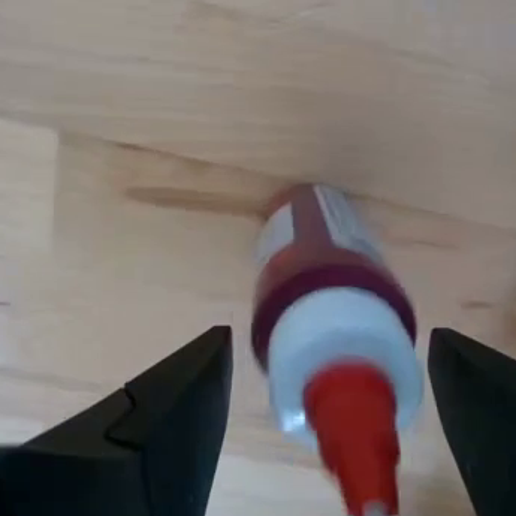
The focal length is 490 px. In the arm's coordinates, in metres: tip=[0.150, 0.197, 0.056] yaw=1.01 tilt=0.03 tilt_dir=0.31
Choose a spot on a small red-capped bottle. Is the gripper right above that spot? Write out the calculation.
Small red-capped bottle: at (334, 320)
Spot straight below the gripper: (315, 245)
Offset right in the image ≈ -0.004 m
Offset up in the image ≈ 0.019 m, after correcting for the viewing angle (in raw pixels, the point is below the landing spot)
Image right, in the arm's axes = (cos(yaw), sin(yaw)) = (cos(1.01), sin(1.01)) = (0.532, 0.847)
Image up, in the arm's axes = (-sin(yaw), cos(yaw)) = (-0.847, 0.532)
Move = offset right × image right + offset up × image up = -0.004 × (0.532, 0.847) + 0.019 × (-0.847, 0.532) = (-0.018, 0.007) m
New position = tip + move = (0.150, 0.197) + (-0.018, 0.007) = (0.132, 0.204) m
Distance to move = √((-0.018)² + 0.007²) = 0.019 m
Lined up (within 0.02 m)? 0.019 < 0.02, so yes
